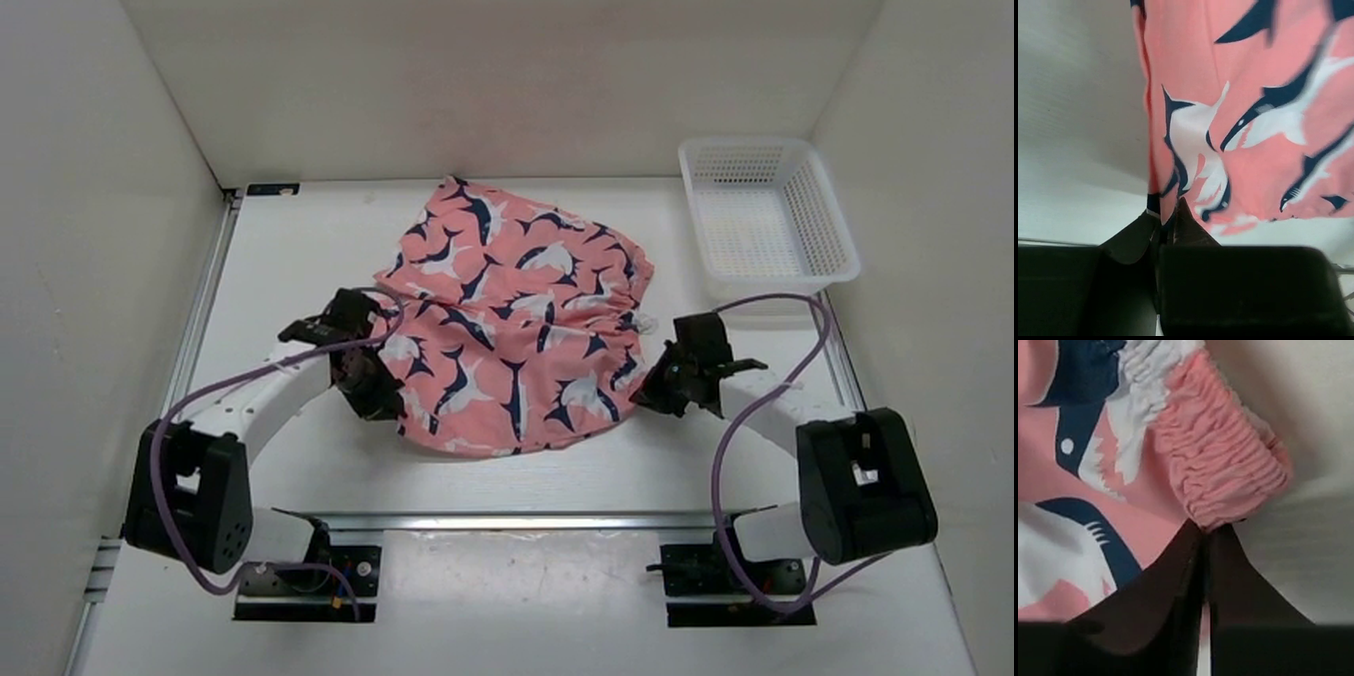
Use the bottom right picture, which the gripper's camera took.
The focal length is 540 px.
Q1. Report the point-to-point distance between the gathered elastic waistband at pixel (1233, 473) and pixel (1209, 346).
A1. Roughly 1.1 inches.

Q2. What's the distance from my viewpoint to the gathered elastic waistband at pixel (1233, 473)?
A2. Roughly 4.6 inches.

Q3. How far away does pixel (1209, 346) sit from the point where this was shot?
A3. Roughly 4.6 inches.

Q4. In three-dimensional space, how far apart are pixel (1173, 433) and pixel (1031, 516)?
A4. Roughly 2.3 inches.

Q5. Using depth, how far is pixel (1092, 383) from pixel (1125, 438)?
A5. Roughly 0.6 inches.

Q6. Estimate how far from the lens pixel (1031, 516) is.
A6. Roughly 6.1 inches.

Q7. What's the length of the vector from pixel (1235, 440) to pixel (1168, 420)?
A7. Roughly 0.6 inches.

